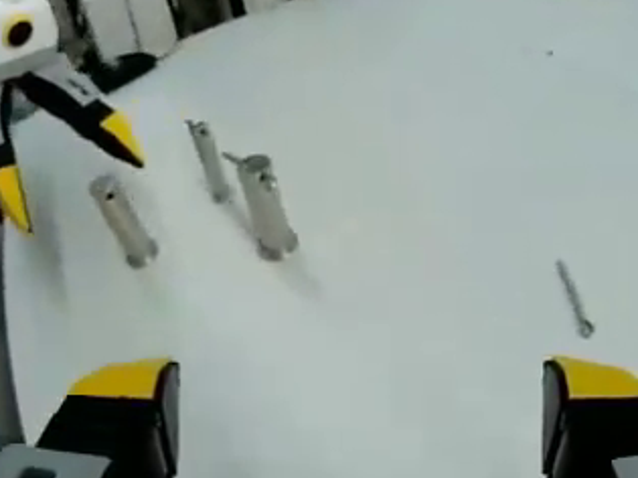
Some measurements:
- the bare pin at (122, 223) depth (centimeters): 25.3
- depth to the loose cotter pin at (572, 294) (centimeters): 20.5
- Euclidean the bare pin at (122, 223)–the loose cotter pin at (572, 294) (centimeters): 26.9
- sensor-to-spot at pixel (339, 286) distance (centimeters): 24.2
